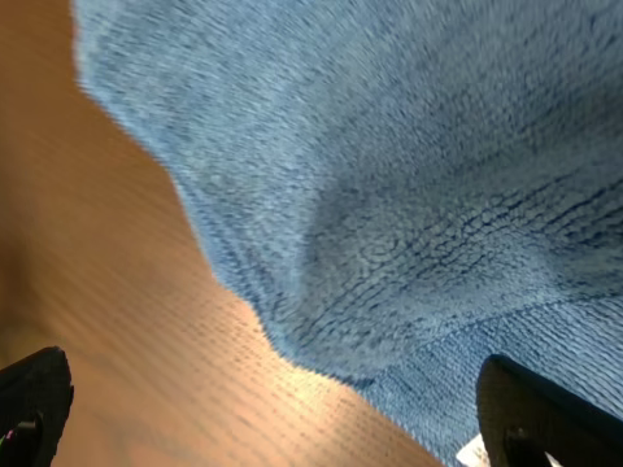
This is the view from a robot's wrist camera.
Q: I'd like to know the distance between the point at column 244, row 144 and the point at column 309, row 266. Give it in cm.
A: 5.3 cm
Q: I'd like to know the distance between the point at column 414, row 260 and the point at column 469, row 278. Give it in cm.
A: 1.7 cm
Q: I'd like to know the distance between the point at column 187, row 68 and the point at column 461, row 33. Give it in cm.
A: 9.5 cm
